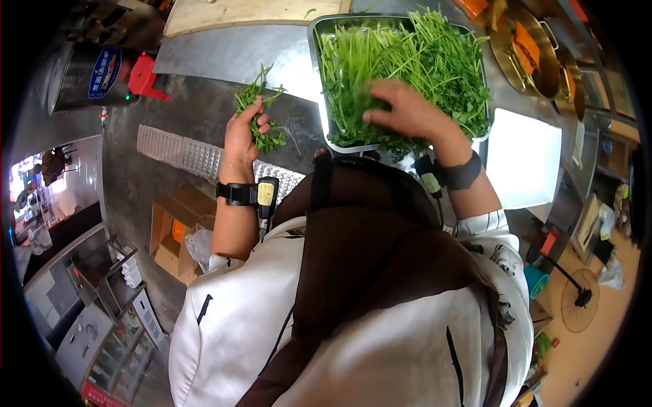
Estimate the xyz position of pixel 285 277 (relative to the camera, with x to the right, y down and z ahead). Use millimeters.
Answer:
(-33, 62, 150)

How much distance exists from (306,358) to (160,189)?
1720mm

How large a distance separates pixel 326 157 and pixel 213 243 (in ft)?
0.982

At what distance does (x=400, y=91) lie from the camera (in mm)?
256

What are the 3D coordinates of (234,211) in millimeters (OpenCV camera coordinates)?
(-152, 23, 317)

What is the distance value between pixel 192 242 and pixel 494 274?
1234 millimetres

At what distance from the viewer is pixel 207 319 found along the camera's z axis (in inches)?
5.33

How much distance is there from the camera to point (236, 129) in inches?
12.06

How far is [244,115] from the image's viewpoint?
31.1cm

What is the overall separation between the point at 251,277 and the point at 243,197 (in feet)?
0.651

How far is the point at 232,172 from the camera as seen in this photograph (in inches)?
12.23

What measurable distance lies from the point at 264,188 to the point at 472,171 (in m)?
0.321

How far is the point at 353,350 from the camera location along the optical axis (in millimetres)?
112

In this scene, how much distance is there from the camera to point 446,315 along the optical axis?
127mm

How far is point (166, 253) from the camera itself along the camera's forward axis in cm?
119.7

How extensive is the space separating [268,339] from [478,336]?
17.1 cm

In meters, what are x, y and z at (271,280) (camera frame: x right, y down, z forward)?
(-0.043, 0.065, 0.148)

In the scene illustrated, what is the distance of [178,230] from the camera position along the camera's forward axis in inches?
49.55
